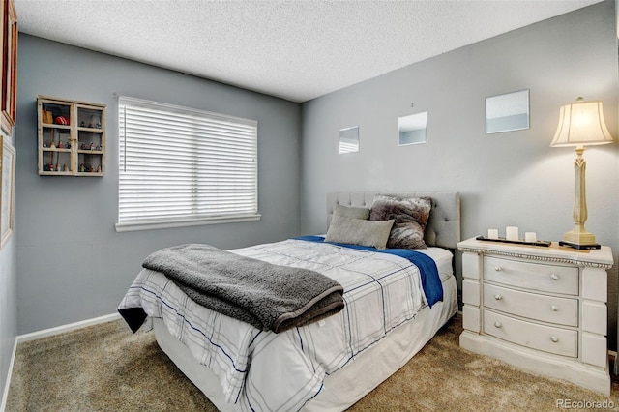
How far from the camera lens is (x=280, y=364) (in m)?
1.22

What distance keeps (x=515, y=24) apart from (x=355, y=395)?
9.61 ft

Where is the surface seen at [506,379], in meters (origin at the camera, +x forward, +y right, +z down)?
(1.87, 1.21, 1.07)

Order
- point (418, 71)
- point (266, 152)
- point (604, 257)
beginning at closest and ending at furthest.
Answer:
point (604, 257)
point (418, 71)
point (266, 152)

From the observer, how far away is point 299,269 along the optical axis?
169 cm

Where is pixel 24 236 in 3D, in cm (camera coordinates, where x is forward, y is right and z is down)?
(248, -232, 25)

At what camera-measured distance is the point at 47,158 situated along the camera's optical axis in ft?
8.28

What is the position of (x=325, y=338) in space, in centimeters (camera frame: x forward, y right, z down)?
(141, 7, 61)

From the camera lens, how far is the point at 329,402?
1.50 metres

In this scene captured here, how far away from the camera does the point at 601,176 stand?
2.14 metres

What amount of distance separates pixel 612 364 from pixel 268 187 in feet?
11.7

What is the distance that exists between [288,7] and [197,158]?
190 cm

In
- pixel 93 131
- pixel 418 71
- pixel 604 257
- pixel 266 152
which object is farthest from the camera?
pixel 266 152

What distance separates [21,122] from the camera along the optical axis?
96.0 inches

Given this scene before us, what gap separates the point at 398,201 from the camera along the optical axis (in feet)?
9.61

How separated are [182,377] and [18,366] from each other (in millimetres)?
1196

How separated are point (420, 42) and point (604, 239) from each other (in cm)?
208

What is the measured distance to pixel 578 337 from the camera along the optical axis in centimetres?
184

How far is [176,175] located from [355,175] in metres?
2.06

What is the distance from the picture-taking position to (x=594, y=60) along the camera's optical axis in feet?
7.08

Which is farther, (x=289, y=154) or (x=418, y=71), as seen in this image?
(x=289, y=154)

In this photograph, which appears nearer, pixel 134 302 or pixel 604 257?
pixel 604 257

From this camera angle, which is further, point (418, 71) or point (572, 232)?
point (418, 71)
